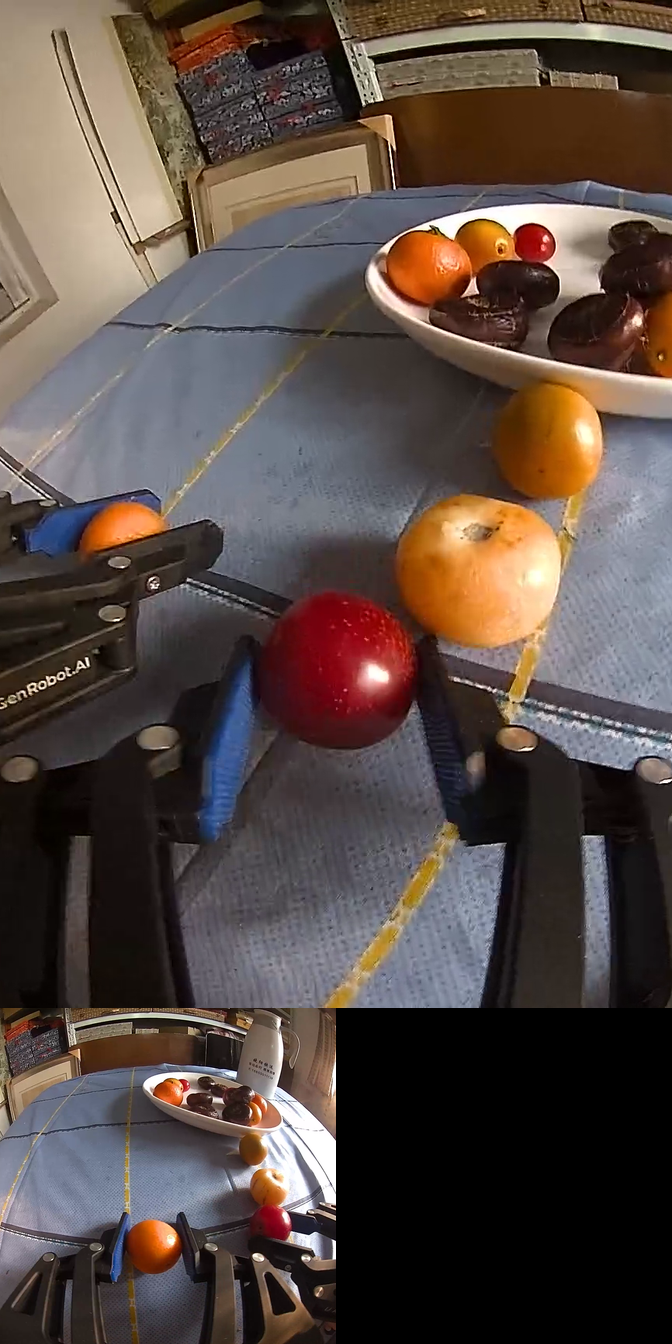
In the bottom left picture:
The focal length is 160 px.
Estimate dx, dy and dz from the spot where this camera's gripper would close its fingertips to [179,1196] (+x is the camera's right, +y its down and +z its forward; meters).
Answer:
(0.023, -0.017, 0.016)

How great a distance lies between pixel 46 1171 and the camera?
0.151 meters

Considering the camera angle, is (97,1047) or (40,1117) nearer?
(40,1117)

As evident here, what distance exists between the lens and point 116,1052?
0.781 m

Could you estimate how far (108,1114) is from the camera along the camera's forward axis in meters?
0.233

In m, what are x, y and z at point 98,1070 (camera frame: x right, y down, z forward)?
(-0.449, -0.726, 0.833)

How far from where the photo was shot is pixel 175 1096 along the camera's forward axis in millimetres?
205

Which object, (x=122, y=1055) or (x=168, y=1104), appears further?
(x=122, y=1055)

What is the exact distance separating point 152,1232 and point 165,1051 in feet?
3.860

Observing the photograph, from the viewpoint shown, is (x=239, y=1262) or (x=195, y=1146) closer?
(x=239, y=1262)

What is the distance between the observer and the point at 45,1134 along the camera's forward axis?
0.644ft

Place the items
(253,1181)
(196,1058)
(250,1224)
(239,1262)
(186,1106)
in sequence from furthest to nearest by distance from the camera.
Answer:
1. (196,1058)
2. (186,1106)
3. (253,1181)
4. (250,1224)
5. (239,1262)

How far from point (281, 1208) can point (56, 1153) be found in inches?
10.06

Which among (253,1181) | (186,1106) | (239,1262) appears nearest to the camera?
(239,1262)

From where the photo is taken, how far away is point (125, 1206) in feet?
0.441

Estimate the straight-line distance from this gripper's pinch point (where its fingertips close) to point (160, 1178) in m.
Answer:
0.044

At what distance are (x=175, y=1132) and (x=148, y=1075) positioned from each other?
0.298 metres

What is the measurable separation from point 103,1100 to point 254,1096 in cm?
27.6

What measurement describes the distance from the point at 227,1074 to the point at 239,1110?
42.1 cm

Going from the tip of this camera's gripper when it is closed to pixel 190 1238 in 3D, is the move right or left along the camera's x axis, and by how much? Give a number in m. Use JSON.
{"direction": "right", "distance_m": 0.026}

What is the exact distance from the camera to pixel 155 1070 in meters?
0.430

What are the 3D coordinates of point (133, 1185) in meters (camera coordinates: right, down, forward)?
(-0.032, 0.009, 0.150)

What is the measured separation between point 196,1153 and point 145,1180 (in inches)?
2.76

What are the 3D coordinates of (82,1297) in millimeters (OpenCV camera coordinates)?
(-31, 47, 41)

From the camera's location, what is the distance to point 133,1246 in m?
0.089

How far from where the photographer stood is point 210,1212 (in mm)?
137

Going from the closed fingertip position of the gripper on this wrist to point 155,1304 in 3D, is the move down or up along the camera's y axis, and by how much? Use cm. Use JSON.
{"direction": "down", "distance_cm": 5.4}
